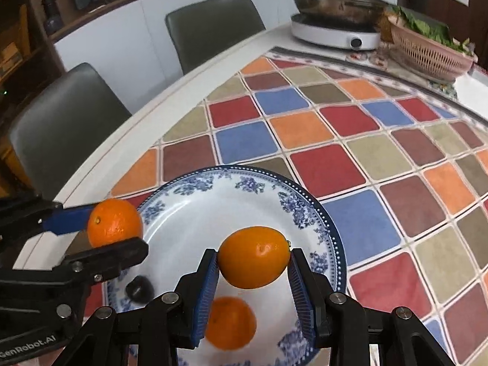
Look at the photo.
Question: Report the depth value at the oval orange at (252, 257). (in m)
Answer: 0.106 metres

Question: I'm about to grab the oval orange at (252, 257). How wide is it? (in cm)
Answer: 3.7 centimetres

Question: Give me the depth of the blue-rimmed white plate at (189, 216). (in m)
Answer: 0.220 metres

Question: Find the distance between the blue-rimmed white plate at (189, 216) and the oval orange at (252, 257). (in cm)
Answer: 13.1 centimetres

